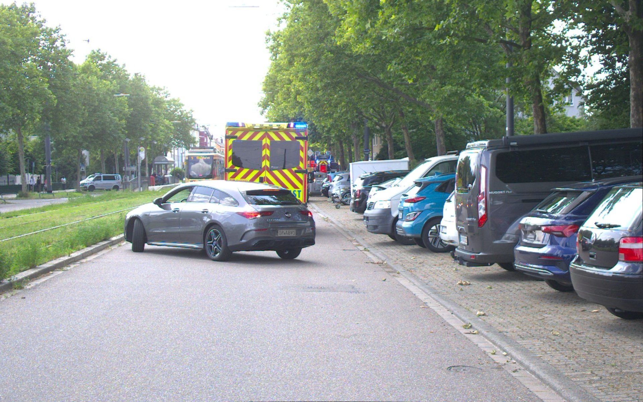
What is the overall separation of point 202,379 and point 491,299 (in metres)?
6.44

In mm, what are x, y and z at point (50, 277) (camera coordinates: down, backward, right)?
(1171, -16682, -3909)

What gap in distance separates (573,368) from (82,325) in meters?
5.14

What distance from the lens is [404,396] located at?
8193 mm

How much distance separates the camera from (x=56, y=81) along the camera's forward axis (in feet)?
253

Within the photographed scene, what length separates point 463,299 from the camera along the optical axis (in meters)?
14.6

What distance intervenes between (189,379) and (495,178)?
846 centimetres

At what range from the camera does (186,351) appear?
10.1 metres

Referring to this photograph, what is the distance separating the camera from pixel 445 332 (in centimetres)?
1167

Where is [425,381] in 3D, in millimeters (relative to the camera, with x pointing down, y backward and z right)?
(1402, -8770, 811)

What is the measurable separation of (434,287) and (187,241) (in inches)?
263

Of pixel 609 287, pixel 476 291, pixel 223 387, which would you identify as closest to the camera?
pixel 223 387

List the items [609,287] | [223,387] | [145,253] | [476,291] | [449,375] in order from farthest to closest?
[145,253] > [476,291] > [609,287] > [449,375] > [223,387]

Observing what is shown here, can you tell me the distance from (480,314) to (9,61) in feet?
208

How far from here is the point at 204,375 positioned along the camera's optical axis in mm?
8951

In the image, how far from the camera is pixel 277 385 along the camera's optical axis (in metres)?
8.46

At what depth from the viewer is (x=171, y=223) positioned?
21.9 m

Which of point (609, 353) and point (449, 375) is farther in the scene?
point (609, 353)

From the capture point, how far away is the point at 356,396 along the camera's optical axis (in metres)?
8.16

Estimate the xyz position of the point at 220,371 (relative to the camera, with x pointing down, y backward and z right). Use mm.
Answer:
(1385, -9166, -786)

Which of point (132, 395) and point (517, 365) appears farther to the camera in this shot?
point (517, 365)

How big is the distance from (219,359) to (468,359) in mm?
2144

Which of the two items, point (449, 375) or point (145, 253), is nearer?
point (449, 375)
